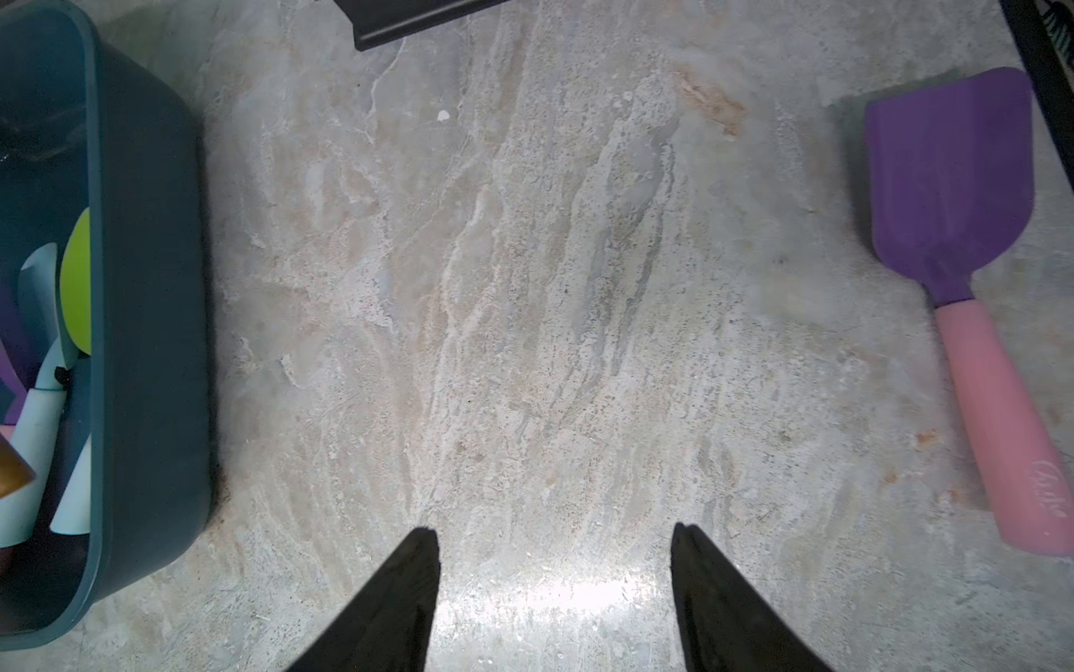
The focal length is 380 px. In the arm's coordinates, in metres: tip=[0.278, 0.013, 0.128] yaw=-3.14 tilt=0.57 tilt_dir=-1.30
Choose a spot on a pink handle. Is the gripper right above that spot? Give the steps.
Pink handle: at (975, 348)
Where the gripper would land: (582, 446)
Gap right in the picture ≈ 0.181 m
Gap up in the picture ≈ 0.052 m
Picture right, in the arm's axes = (cos(yaw), sin(yaw)) = (cos(-3.14), sin(-3.14)) = (-1.000, -0.002)
Picture up, in the arm's axes = (-sin(yaw), cos(yaw)) = (0.002, -1.000)
Move = gap right × picture right + gap up × picture up = 0.181 × (-1.000, -0.002) + 0.052 × (0.002, -1.000) = (-0.181, -0.052) m
Target = tip + move = (0.278, 0.013) + (-0.181, -0.052) = (0.097, -0.039) m
Distance to move = √((-0.181)² + (-0.052)²) = 0.188 m
Lined up (within 0.02 m)? 0.188 ≥ 0.02, so no
